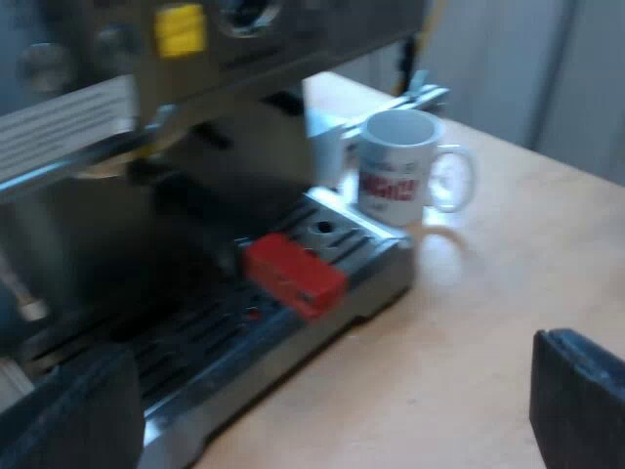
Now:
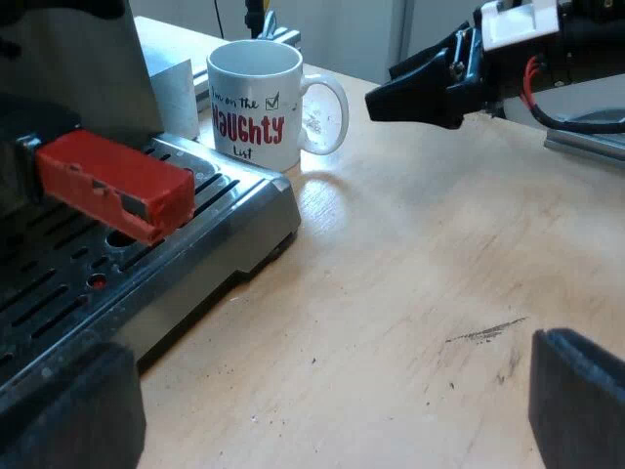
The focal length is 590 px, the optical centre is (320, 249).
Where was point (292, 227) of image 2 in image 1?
[408, 281]
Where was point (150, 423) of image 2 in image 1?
[274, 432]
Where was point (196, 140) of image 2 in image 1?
[338, 190]
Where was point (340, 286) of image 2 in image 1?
[444, 339]
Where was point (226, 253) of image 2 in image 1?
[350, 300]
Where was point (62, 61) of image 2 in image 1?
[245, 138]
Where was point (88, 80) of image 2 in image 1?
[261, 151]
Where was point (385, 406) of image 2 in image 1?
[466, 452]
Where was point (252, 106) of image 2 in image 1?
[392, 169]
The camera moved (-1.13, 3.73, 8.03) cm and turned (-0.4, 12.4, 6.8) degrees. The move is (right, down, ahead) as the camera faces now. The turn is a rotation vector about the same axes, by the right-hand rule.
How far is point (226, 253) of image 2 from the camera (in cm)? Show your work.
Match in image 1: (350, 300)
Lens distortion: small
Without the rotation = (350, 300) rotated by (0.4, -12.4, -6.8) degrees = (227, 300)
Disparity in y = 300 - 253 = 47 px
Pixels from centre = 300 - 249 = 51 px
Depth = (focal length * move down - pixels from centre * move ahead) / disparity = (590 * 3.73 - 51 * 8.03) / 47 = (2200.7 - 409.53) / 47 = 1791.17 / 47 = 38.1 cm
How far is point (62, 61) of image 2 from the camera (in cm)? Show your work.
Match in image 1: (245, 138)
Lens distortion: small
Without the rotation = (245, 138) rotated by (0.4, -12.4, -6.8) degrees = (96, 145)
Disparity in y = 145 - 61 = 84 px
Pixels from centre = 145 - 249 = -104 px
Depth = (focal length * move down - pixels from centre * move ahead) / disparity = (590 * 3.73 - (-104) * 8.03) / 84 = (2200.7 - (-835.12)) / 84 = 3035.82 / 84 = 36.1 cm
